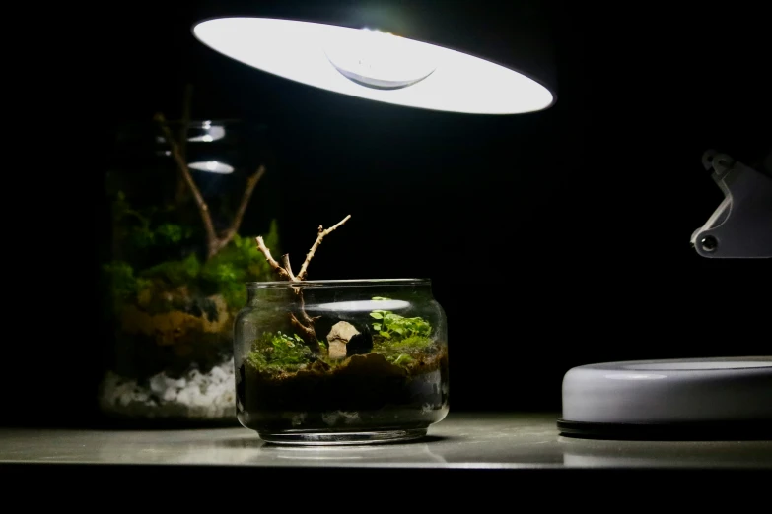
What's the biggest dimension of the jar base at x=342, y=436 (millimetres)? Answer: 81
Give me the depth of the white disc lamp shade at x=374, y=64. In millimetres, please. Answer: 850
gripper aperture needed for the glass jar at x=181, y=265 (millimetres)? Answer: 92
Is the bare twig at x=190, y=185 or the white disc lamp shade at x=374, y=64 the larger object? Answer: white disc lamp shade
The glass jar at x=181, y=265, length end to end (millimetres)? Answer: 174
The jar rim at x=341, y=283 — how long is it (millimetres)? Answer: 91
